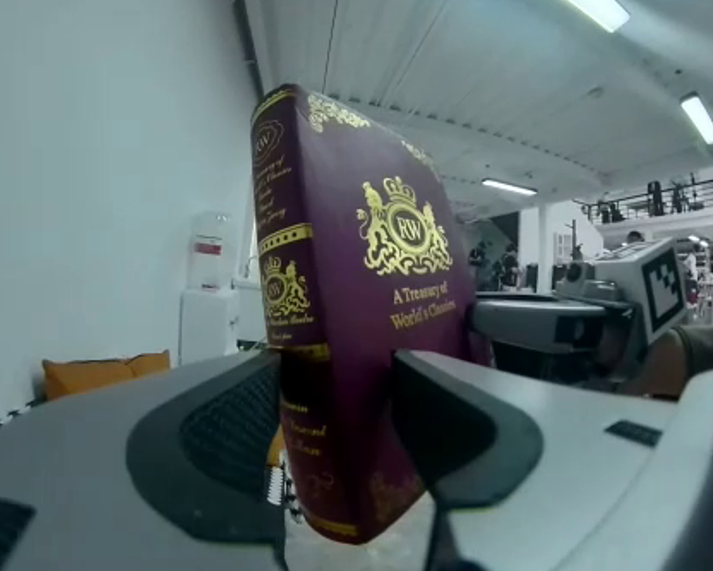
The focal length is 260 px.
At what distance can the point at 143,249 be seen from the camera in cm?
89.4

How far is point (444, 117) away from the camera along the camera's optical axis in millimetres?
2484

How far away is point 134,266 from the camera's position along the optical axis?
0.853 metres

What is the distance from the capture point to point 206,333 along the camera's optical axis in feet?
4.473

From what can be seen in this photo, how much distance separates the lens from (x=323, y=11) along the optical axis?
3.731ft

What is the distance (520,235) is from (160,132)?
633.1 centimetres

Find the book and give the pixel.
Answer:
(357, 342)

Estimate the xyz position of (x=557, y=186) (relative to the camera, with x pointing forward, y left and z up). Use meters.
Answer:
(3.984, -3.842, 1.674)

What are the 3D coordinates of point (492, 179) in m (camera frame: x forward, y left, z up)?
(3.721, -2.255, 1.636)

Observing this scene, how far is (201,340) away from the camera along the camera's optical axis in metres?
1.361

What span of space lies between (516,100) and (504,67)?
1.843 ft

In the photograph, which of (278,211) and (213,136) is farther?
(213,136)

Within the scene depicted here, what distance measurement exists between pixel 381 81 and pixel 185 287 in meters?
2.396

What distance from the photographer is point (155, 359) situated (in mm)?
835

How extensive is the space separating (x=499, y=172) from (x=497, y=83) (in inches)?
92.61

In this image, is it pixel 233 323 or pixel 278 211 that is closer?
pixel 278 211

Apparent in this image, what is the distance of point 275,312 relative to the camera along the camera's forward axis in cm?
9.9

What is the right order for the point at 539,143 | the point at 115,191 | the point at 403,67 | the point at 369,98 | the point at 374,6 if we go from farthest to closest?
the point at 539,143 > the point at 369,98 > the point at 403,67 > the point at 374,6 > the point at 115,191
